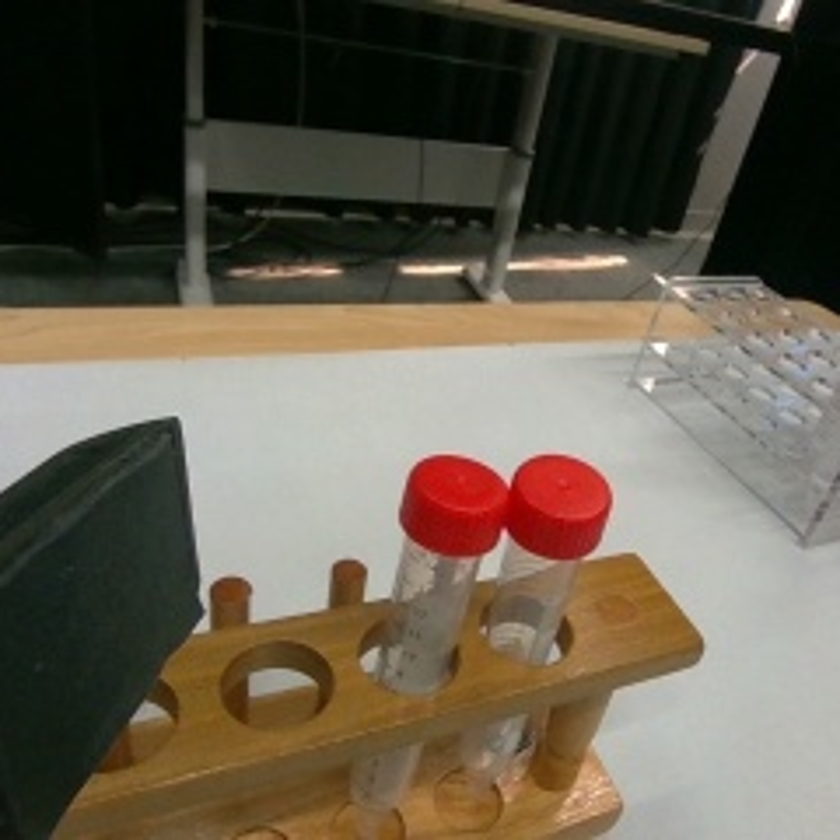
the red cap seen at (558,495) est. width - 2.0 cm.
